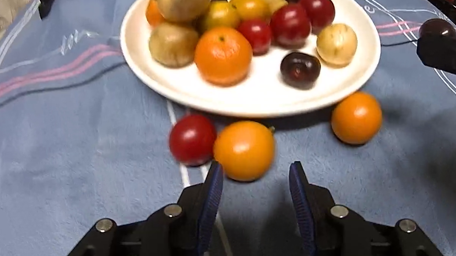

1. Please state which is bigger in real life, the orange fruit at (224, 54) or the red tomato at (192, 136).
The orange fruit.
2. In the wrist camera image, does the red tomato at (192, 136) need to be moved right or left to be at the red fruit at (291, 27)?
Right.
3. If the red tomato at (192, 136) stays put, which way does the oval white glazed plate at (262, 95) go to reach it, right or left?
Left.
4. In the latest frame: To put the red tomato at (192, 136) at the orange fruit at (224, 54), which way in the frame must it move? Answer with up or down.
Up.
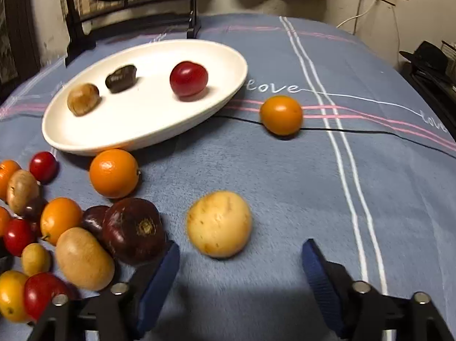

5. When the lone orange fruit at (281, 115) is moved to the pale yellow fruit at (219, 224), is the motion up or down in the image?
Down.
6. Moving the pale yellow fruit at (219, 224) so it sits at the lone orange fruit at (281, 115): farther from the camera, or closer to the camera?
Farther.
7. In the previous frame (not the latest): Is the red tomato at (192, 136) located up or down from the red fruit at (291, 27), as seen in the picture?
Down.
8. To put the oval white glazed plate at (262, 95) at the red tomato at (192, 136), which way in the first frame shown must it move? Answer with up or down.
Down.
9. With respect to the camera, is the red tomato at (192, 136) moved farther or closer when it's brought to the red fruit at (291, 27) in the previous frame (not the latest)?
Farther.
